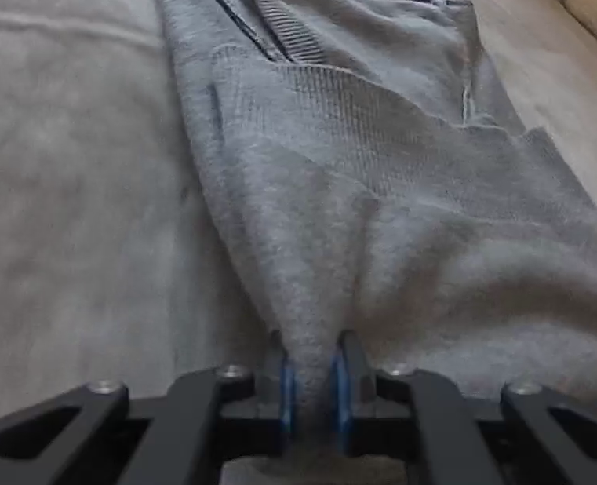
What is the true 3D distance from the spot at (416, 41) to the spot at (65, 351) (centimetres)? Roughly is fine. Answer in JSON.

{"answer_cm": 28}

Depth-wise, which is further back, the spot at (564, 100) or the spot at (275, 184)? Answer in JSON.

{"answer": "spot at (564, 100)"}

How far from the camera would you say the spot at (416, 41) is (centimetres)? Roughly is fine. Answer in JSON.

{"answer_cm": 35}

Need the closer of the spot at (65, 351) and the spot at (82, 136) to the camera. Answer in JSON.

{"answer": "spot at (65, 351)"}

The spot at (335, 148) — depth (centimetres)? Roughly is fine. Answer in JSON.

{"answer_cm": 22}

